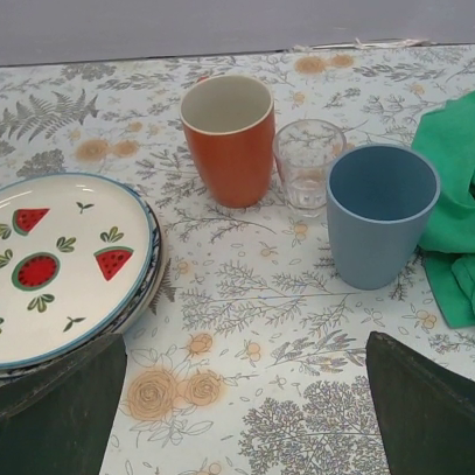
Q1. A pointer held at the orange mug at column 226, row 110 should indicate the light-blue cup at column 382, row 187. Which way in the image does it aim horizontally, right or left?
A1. right

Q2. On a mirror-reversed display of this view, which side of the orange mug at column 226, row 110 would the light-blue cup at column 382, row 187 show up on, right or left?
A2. left

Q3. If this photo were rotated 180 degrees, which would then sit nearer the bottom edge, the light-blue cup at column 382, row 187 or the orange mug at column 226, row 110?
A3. the orange mug

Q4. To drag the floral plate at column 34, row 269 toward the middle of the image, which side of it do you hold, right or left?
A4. right

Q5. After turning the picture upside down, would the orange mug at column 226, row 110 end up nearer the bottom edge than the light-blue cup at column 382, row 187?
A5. yes

